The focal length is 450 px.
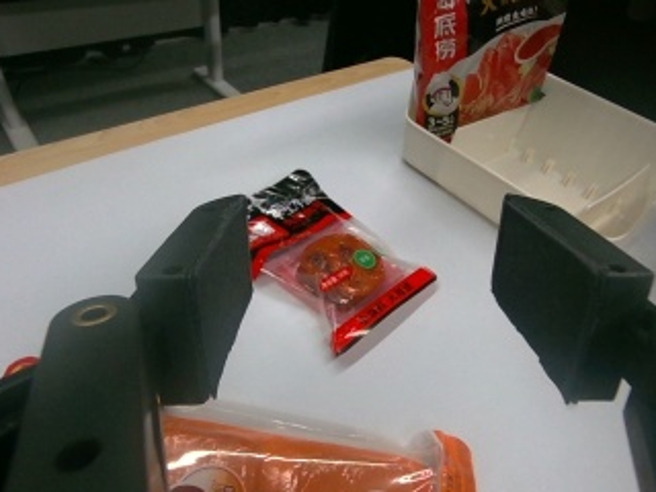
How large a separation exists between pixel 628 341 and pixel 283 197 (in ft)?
1.07

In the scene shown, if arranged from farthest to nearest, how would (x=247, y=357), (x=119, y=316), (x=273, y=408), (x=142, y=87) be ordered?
(x=142, y=87) > (x=247, y=357) > (x=273, y=408) > (x=119, y=316)

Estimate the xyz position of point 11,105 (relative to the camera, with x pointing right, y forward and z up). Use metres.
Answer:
(-1.033, 1.487, 0.459)

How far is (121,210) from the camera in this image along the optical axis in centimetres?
36.5

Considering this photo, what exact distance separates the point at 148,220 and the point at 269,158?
134 millimetres

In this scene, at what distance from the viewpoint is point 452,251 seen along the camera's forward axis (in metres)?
0.37

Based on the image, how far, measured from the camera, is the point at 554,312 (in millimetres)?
85

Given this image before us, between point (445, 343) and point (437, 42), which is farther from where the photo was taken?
point (437, 42)

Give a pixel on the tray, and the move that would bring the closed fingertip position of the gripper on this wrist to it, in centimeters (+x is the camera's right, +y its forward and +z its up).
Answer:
(650,154), offset (28.2, 27.8, 7.8)

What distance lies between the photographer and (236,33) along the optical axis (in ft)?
7.97

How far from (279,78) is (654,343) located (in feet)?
7.15

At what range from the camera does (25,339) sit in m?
0.28

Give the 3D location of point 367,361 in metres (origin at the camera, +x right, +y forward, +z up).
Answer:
(0.026, 0.287, -0.075)

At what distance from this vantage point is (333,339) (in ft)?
0.93

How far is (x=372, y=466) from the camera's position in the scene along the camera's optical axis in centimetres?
22.3

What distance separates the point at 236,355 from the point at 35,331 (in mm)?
124

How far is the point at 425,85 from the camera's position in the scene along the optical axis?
1.295ft

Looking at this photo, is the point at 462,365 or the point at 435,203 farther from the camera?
the point at 435,203
